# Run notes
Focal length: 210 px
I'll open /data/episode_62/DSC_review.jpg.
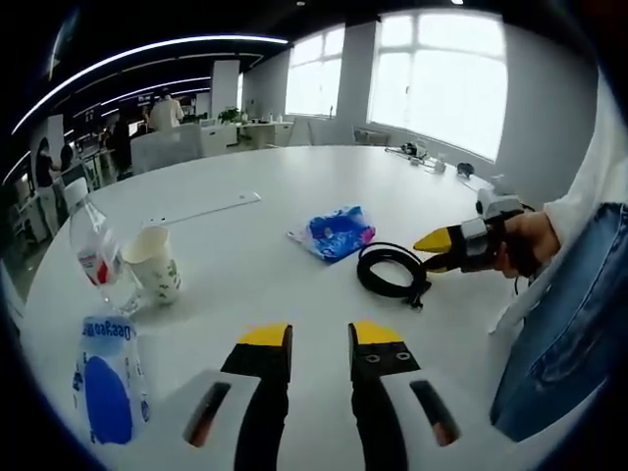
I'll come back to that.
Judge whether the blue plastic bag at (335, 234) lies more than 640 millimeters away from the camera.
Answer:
No
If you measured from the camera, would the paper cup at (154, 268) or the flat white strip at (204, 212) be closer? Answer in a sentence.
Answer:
Of the two, the paper cup at (154, 268) and the flat white strip at (204, 212), the one nearest the camera is the paper cup.
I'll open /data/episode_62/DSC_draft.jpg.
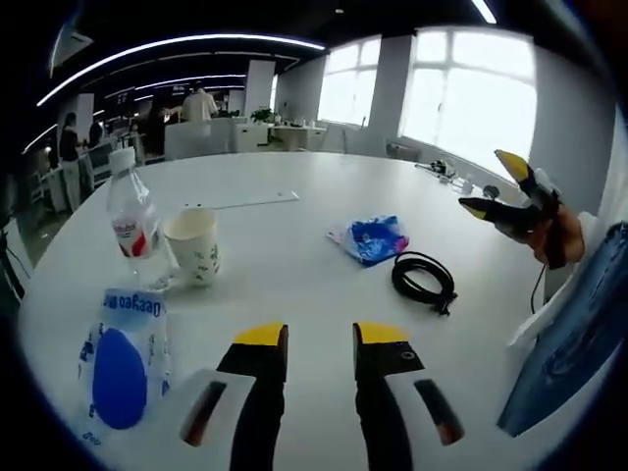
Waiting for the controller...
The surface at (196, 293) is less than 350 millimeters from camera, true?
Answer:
Yes
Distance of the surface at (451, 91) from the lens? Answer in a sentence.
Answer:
The photo places the surface at (451, 91) at a depth of 1625 millimeters.
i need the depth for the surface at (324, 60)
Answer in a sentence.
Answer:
The distance between the lens and the surface at (324, 60) is 3510 millimeters.
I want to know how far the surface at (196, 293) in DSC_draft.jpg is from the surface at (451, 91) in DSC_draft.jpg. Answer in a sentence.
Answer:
The actual distance between the surface at (196, 293) in DSC_draft.jpg and the surface at (451, 91) in DSC_draft.jpg is close to 2800 millimeters.
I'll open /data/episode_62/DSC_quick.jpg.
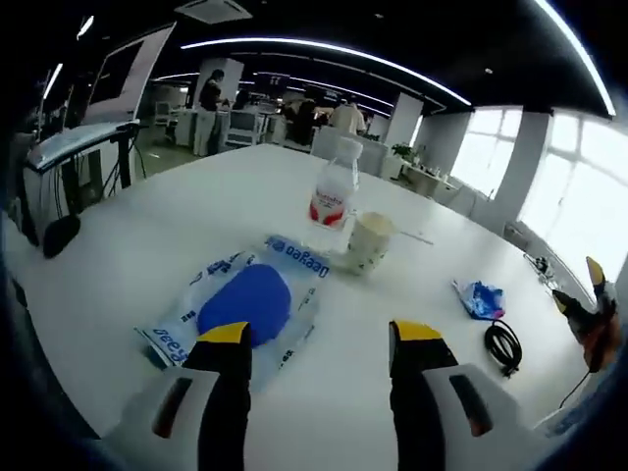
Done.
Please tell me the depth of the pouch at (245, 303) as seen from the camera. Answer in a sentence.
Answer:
From where the picture was taken, the pouch at (245, 303) is about 185 millimeters away.
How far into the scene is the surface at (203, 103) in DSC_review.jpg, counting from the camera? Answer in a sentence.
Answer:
The surface at (203, 103) in DSC_review.jpg lies at roughly 4242 millimeters from the camera.
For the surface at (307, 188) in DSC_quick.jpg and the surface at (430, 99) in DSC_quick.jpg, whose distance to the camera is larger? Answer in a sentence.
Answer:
Comparing the surface at (430, 99) in DSC_quick.jpg and the surface at (307, 188) in DSC_quick.jpg, the more distant object is the surface at (430, 99) in DSC_quick.jpg.
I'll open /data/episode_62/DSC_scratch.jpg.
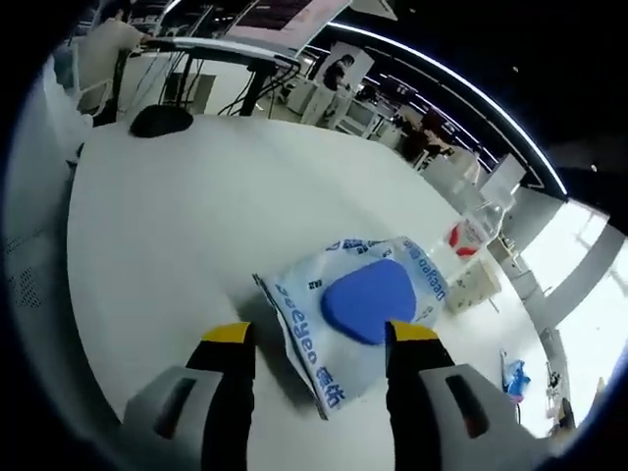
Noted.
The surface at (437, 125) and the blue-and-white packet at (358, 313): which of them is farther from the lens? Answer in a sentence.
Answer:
Looking at the surface at (437, 125) and the blue-and-white packet at (358, 313), the one further back is the surface at (437, 125).
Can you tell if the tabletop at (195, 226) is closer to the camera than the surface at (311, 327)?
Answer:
No
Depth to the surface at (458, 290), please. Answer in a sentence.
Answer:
From where the picture was taken, the surface at (458, 290) is about 245 millimeters away.
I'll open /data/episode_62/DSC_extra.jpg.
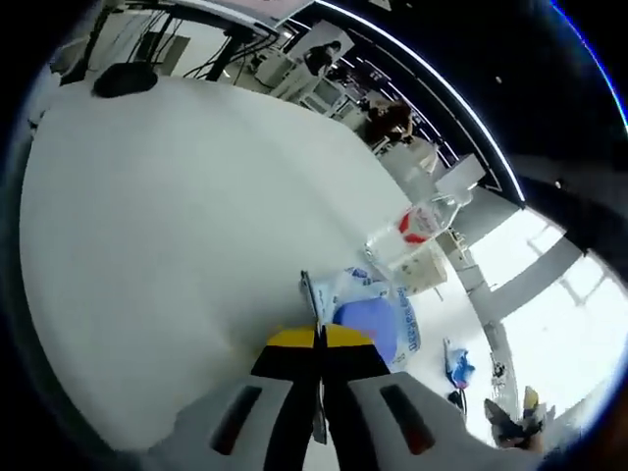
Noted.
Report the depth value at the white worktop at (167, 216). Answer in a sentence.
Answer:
The white worktop at (167, 216) appears at a camera distance of 124 millimeters.
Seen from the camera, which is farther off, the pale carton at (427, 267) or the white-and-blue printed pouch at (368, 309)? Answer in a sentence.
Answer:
Seen from the camera, of the pale carton at (427, 267) and the white-and-blue printed pouch at (368, 309) the further one is the pale carton.
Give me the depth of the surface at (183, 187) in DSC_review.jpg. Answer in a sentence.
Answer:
The range from the camera to the surface at (183, 187) in DSC_review.jpg is 512 millimeters.
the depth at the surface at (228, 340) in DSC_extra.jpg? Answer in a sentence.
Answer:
From where the picture was taken, the surface at (228, 340) in DSC_extra.jpg is about 110 millimeters away.
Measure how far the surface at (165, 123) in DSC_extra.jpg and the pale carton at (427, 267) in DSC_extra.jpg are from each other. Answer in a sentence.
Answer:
The straight-line distance between the surface at (165, 123) in DSC_extra.jpg and the pale carton at (427, 267) in DSC_extra.jpg is 387 millimeters.
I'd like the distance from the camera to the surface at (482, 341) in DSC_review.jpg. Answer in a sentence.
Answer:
The distance from the camera to the surface at (482, 341) in DSC_review.jpg is 181 millimeters.
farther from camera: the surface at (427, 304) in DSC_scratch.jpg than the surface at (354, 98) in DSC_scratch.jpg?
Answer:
No
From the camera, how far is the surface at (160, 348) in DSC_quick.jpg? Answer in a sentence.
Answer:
The surface at (160, 348) in DSC_quick.jpg has a depth from the camera of 106 millimeters.
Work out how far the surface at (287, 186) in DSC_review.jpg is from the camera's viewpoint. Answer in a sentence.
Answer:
The distance from the camera to the surface at (287, 186) in DSC_review.jpg is 544 millimeters.
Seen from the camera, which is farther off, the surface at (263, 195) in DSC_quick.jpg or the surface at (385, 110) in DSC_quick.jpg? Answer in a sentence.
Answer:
Of the pair the surface at (263, 195) in DSC_quick.jpg and the surface at (385, 110) in DSC_quick.jpg, the one farther out is the surface at (385, 110) in DSC_quick.jpg.
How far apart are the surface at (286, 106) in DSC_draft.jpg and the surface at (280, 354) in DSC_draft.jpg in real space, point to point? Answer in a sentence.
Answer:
The real-world distance between the surface at (286, 106) in DSC_draft.jpg and the surface at (280, 354) in DSC_draft.jpg is approximately 6467 millimeters.
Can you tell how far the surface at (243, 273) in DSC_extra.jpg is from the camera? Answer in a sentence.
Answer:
In camera coordinates, the surface at (243, 273) in DSC_extra.jpg has a depth of 149 millimeters.
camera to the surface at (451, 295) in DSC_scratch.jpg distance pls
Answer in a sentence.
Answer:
The surface at (451, 295) in DSC_scratch.jpg appears at a camera distance of 254 millimeters.
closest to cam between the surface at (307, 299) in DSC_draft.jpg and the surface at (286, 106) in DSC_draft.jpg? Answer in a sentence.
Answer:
Depth-wise, of the surface at (307, 299) in DSC_draft.jpg and the surface at (286, 106) in DSC_draft.jpg, the nearer is the surface at (307, 299) in DSC_draft.jpg.
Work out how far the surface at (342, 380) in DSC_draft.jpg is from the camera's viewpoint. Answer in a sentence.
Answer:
The camera's distance to the surface at (342, 380) in DSC_draft.jpg comes out to 158 millimeters.
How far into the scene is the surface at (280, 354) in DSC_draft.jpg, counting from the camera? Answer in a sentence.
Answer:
The surface at (280, 354) in DSC_draft.jpg lies at roughly 79 millimeters from the camera.
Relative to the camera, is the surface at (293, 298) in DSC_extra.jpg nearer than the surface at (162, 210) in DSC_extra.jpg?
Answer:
No
